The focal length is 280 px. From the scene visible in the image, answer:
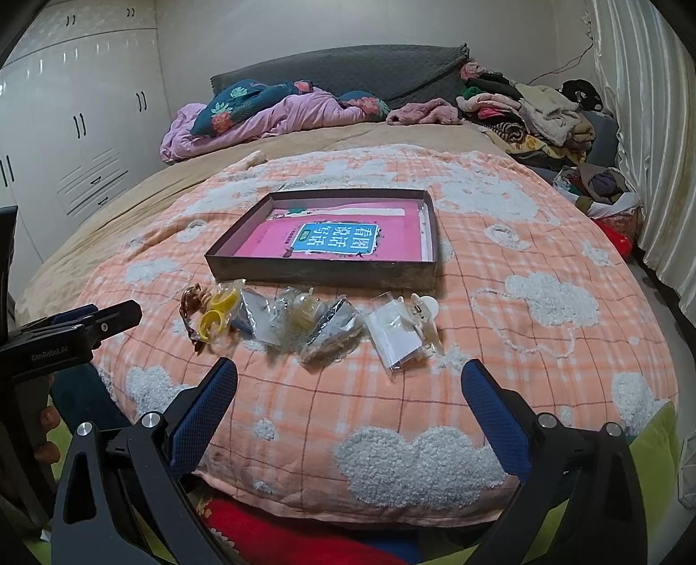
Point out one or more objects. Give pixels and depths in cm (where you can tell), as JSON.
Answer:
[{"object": "yellow rings", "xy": [215, 313]}, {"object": "hair clip", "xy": [426, 322], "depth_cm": 24.4}]

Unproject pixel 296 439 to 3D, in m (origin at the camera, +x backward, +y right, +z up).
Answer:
(-0.209, -0.045, -0.136)

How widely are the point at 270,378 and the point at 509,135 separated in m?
1.750

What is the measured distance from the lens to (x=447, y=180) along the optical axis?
23.51 inches

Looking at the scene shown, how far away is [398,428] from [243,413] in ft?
0.471

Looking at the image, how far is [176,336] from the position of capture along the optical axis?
0.977 ft

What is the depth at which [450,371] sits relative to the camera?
230 millimetres

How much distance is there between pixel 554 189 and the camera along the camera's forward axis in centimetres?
51.7

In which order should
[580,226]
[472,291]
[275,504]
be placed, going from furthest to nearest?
[580,226]
[472,291]
[275,504]

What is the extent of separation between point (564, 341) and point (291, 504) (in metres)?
0.334

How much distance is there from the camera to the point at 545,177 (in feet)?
4.254

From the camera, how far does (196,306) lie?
1.087ft

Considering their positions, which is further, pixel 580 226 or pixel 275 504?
pixel 580 226

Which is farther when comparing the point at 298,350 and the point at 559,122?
the point at 559,122

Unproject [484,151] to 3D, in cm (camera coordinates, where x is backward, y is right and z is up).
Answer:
(-83.8, 49.7, 48.1)

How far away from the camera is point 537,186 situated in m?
0.538

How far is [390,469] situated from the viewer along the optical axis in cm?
18.9

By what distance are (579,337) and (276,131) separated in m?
1.709
